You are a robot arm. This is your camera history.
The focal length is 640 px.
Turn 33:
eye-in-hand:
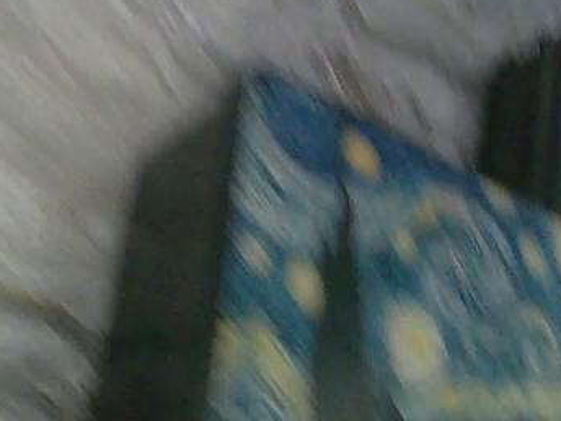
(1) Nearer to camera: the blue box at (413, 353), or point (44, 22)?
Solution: The blue box at (413, 353).
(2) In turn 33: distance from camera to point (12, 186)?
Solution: 25.0 centimetres.
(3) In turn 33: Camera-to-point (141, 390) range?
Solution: 21.2 centimetres.
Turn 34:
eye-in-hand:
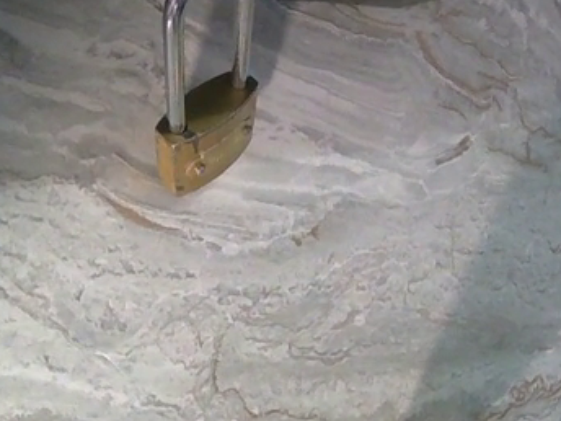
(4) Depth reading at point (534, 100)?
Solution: 28.6 centimetres.
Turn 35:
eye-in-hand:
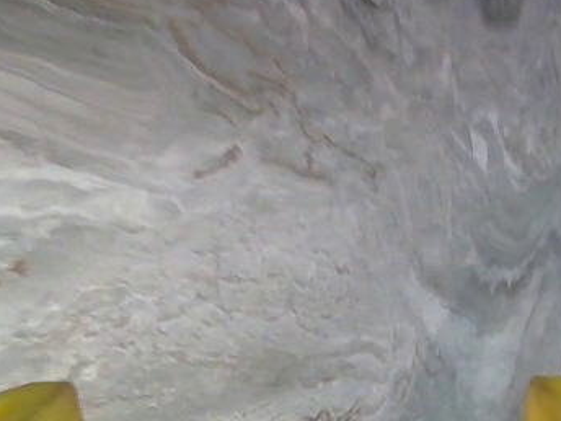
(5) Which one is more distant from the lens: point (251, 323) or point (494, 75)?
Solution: Point (494, 75).
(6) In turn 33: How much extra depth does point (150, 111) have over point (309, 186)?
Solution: 7.3 centimetres.
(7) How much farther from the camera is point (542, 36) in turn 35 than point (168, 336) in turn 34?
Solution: 31.7 centimetres.
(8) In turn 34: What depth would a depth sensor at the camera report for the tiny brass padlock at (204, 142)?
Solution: 16.1 centimetres.
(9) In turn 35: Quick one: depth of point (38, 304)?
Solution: 16.9 centimetres.
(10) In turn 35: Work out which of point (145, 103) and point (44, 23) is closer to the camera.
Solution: Point (44, 23).
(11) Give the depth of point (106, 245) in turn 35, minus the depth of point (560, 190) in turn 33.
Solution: -20.1 centimetres.
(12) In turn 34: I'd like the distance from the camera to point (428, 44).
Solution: 24.2 centimetres.
